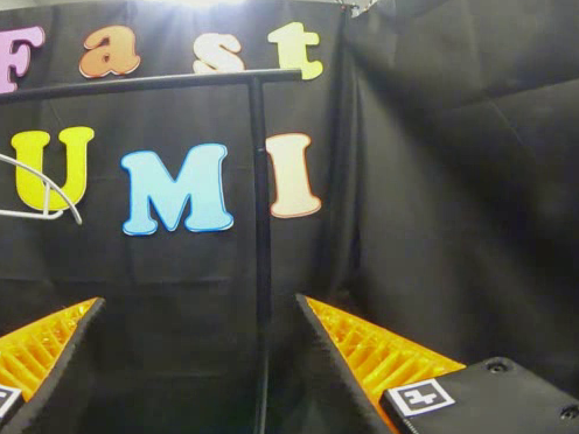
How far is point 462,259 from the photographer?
0.801 m

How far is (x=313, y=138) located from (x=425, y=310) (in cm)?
70.6

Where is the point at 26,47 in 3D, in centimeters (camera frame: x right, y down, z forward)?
(-95.4, -68.4, 98.3)

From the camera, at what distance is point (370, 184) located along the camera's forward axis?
3.724 ft

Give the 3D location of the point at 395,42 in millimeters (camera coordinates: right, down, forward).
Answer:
(356, -578, 1010)

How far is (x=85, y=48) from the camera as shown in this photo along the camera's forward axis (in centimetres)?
106.2

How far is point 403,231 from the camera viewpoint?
992 mm

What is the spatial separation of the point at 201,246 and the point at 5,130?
81.4 cm

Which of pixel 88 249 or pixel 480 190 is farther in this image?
pixel 88 249

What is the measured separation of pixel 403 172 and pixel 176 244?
27.36 inches

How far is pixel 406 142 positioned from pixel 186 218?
2.297 ft

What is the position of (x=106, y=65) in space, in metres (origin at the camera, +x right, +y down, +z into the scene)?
(-0.625, -0.587, 1.081)

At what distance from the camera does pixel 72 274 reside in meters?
0.968

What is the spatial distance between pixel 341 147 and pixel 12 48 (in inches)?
51.00

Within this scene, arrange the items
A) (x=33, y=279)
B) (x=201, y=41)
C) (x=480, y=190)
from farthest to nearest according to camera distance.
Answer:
(x=201, y=41), (x=33, y=279), (x=480, y=190)

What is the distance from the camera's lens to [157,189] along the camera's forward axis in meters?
1.086

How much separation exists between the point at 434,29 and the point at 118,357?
136.3 cm

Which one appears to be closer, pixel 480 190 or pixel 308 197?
pixel 480 190

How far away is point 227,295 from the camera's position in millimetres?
1103

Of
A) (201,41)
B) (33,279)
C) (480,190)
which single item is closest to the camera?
(480,190)

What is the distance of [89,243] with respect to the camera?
39.37 inches

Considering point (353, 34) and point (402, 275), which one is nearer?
point (402, 275)

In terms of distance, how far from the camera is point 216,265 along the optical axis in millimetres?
1106
